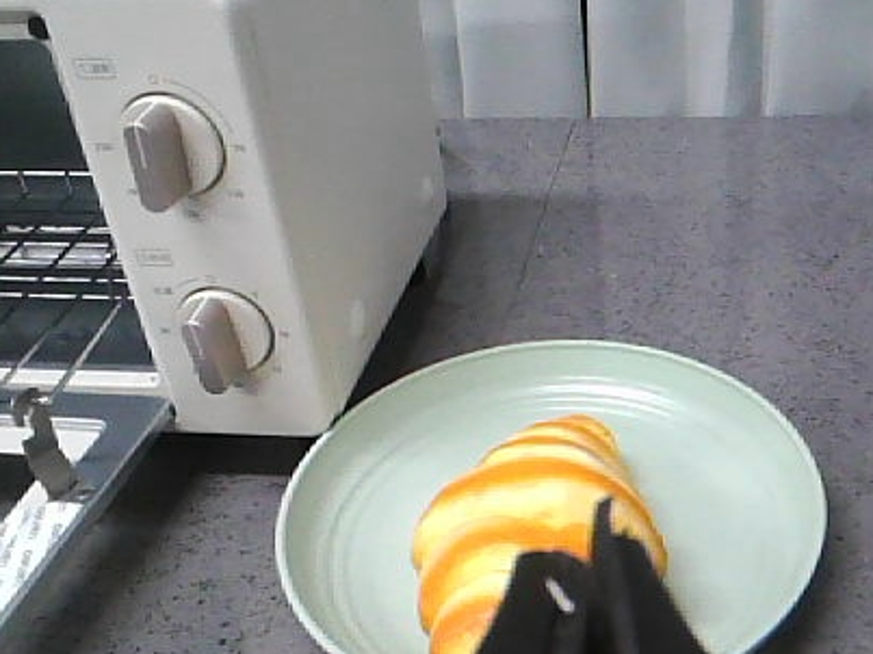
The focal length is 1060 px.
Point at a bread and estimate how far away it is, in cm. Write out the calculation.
Pixel: (529, 496)
Edge pixels: (418, 598), (632, 479)
Size in the image = sqrt((632 - 418)^2 + (598 - 479)^2) = 245 px
Actual size: about 7.9 cm
Depth = focal length * actual size / size in the image = 1060 * 7.9 / 245 = 34.2 cm
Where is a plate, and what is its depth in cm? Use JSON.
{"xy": [726, 475], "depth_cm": 41.6}
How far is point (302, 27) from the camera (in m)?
0.381
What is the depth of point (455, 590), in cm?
31.6
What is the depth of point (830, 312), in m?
0.526
